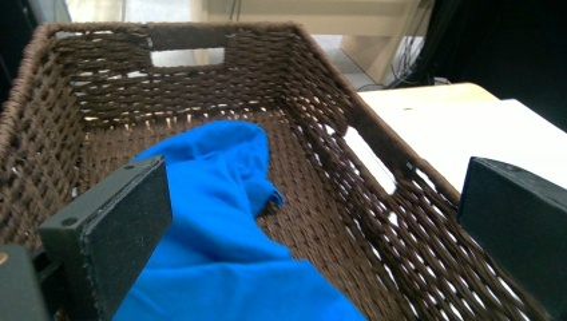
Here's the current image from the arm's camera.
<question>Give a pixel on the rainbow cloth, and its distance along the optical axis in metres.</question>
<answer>No rainbow cloth visible</answer>
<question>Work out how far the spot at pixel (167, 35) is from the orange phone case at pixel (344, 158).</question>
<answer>No orange phone case in view</answer>
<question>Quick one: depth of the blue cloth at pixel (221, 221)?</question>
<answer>About 0.225 m</answer>
